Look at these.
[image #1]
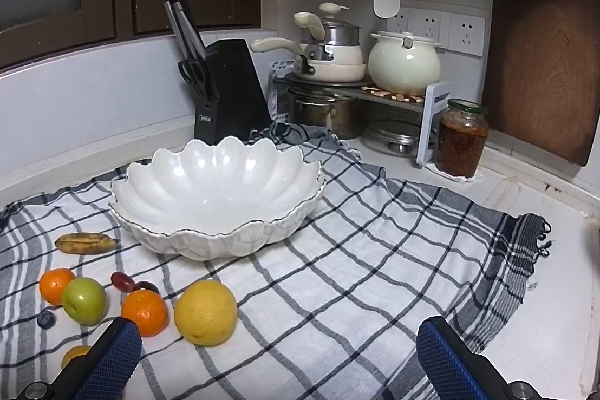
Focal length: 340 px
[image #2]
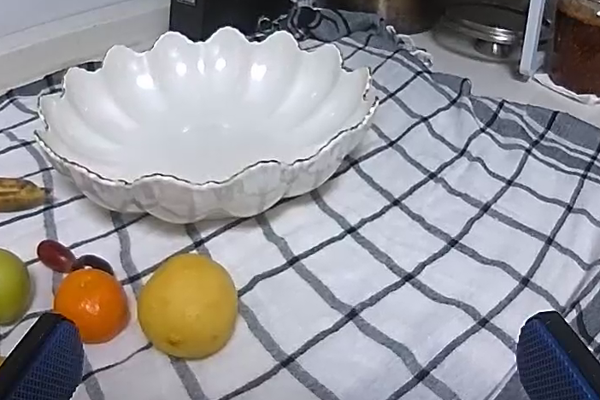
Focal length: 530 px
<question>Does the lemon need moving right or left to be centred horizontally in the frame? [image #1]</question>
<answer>right</answer>
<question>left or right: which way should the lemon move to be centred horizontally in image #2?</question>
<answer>right</answer>
